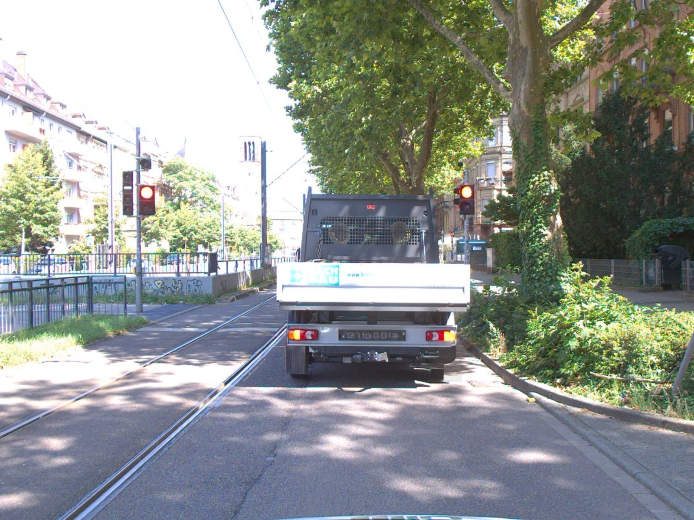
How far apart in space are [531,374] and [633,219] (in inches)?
787

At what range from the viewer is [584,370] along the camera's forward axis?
295 inches

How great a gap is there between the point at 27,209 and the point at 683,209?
40.1 metres

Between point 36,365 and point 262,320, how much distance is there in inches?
256

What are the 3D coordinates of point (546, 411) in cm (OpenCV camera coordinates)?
(197, 142, 685)

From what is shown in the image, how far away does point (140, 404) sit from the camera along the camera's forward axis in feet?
23.2

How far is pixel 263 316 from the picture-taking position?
16908 mm

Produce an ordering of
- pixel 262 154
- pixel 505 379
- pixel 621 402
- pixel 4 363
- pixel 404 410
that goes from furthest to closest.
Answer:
1. pixel 262 154
2. pixel 4 363
3. pixel 505 379
4. pixel 404 410
5. pixel 621 402

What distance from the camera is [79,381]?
337 inches

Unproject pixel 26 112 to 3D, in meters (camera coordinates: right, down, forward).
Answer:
(-30.87, -13.59, 68.40)

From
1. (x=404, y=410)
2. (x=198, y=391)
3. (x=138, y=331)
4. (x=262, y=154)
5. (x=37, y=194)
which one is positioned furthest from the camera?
(x=37, y=194)

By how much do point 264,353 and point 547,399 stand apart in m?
4.88

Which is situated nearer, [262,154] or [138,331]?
[138,331]

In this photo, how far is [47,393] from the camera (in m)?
7.87

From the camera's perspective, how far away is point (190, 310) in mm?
18643

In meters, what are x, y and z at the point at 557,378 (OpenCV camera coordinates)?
(2.38, 1.27, 7.86)

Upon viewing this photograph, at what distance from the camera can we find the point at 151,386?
8.12 metres

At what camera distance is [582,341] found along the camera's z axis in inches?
298

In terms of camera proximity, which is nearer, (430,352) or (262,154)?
(430,352)

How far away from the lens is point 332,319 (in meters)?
9.28

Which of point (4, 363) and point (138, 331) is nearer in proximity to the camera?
point (4, 363)

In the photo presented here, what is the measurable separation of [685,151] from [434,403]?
77.4ft

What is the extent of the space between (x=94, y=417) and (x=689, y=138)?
1029 inches
